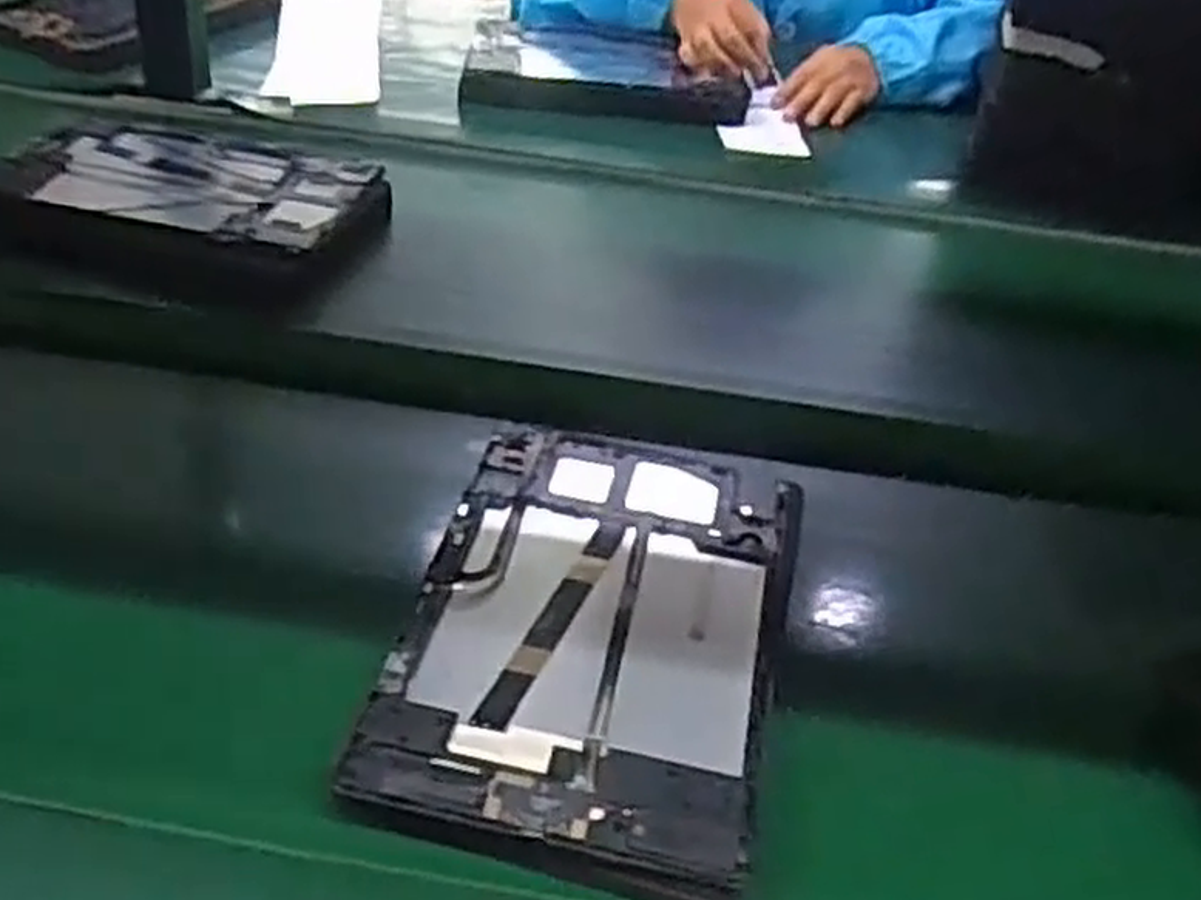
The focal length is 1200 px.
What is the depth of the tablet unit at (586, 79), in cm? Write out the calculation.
Edge pixels: (464, 60), (750, 92)
True size ≈ 25.9 cm
Size in pixels = sqrt((750 - 464)^2 + (92 - 60)^2) = 288 px
Depth = focal length * true size / size in pixels = 1200 * 25.9 / 288 = 107.9 cm
